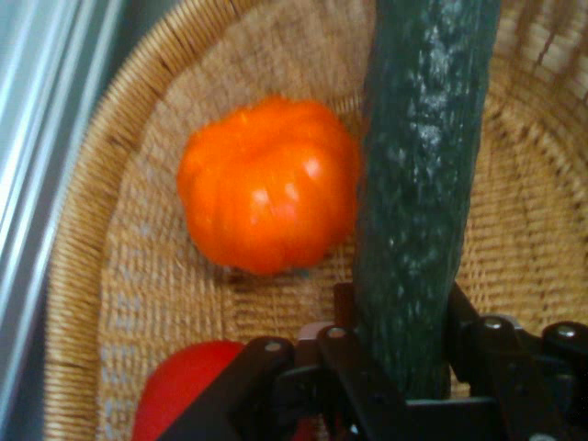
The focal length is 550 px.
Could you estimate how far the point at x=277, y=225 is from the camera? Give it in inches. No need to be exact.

8 in

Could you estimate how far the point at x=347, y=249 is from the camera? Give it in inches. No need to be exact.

10 in

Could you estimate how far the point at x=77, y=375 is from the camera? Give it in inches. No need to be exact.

9 in

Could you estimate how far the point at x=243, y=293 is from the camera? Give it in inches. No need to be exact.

11 in

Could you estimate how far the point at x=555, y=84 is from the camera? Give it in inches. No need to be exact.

9 in

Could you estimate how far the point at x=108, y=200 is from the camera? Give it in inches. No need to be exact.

10 in

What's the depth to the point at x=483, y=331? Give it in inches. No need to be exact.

5 in

